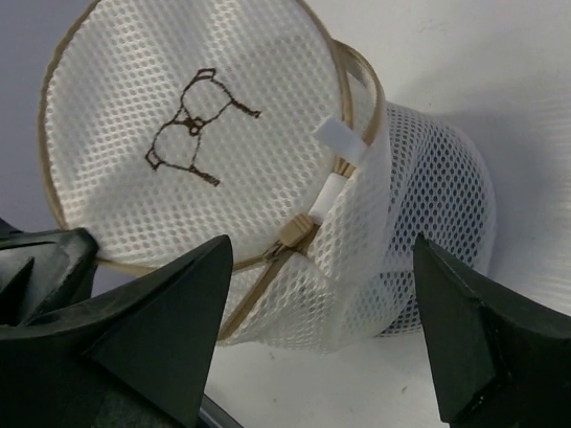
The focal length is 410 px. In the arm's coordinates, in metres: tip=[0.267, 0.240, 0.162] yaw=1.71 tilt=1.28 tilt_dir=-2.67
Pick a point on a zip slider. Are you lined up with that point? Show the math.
Zip slider: pixel (296, 232)
Going straight down, the gripper lands at: (518, 270)
Gap right in the picture ≈ -0.029 m
Gap up in the picture ≈ 0.010 m
Picture right, in the arm's axes = (cos(yaw), sin(yaw)) = (cos(1.71), sin(1.71)) = (-0.139, 0.990)
Picture up, in the arm's axes = (-sin(yaw), cos(yaw)) = (-0.990, -0.139)
Move = gap right · picture right + gap up · picture up = -0.029 · (-0.139, 0.990) + 0.010 · (-0.990, -0.139) = (-0.006, -0.030) m
Target = tip + move = (0.267, 0.240) + (-0.006, -0.030) = (0.261, 0.210) m
Length of the move = √((-0.006)² + (-0.030)²) = 0.031 m
Lined up (within 0.02 m)? 0.031 ≥ 0.02, so no
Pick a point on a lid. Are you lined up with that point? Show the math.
Lid: pixel (191, 105)
Going straight down, the gripper lands at: (518, 270)
Gap right in the picture ≈ -0.066 m
Gap up in the picture ≈ 0.073 m
Picture right, in the arm's axes = (cos(yaw), sin(yaw)) = (cos(1.71), sin(1.71)) = (-0.139, 0.990)
Picture up, in the arm's axes = (-sin(yaw), cos(yaw)) = (-0.990, -0.139)
Move = gap right · picture right + gap up · picture up = -0.066 · (-0.139, 0.990) + 0.073 · (-0.990, -0.139) = (-0.063, -0.075) m
Target = tip + move = (0.267, 0.240) + (-0.063, -0.075) = (0.204, 0.165) m
Length of the move = √((-0.063)² + (-0.075)²) = 0.098 m
Lined up (within 0.02 m)? 0.098 ≥ 0.02, so no
